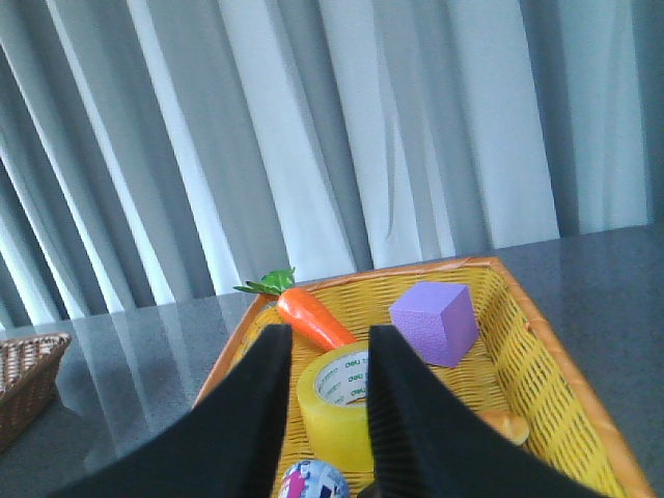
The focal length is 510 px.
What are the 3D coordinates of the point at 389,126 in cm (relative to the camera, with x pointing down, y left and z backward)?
(-15.3, -8.4, -70.6)

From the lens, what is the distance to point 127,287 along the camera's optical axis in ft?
2.849

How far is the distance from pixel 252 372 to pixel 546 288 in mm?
591

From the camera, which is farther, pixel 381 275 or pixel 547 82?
pixel 547 82

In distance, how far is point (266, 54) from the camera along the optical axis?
71.7 centimetres

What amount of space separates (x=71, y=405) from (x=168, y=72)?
17.79 inches

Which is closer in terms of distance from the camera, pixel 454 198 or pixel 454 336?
pixel 454 336

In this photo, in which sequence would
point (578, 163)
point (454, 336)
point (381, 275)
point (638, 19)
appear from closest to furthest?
point (454, 336) < point (381, 275) < point (638, 19) < point (578, 163)

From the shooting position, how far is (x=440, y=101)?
714mm

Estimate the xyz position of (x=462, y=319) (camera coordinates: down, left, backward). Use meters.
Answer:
(0.080, -0.130, -0.500)

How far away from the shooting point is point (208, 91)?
0.758 m

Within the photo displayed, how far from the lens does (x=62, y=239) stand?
0.854 metres

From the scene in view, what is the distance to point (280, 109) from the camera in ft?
2.417

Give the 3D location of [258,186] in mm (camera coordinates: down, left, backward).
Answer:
(-79, 109, -798)

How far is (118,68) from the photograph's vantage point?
768 mm

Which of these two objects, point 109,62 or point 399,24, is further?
point 109,62

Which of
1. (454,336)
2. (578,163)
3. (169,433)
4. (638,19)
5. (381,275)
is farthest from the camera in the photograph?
(578,163)

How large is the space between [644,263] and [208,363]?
54.4 cm

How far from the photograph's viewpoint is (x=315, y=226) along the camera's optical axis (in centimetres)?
78.2

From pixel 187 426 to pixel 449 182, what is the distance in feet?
2.340

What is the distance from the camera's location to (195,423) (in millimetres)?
73

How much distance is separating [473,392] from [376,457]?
0.421m

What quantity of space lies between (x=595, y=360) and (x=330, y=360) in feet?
0.795
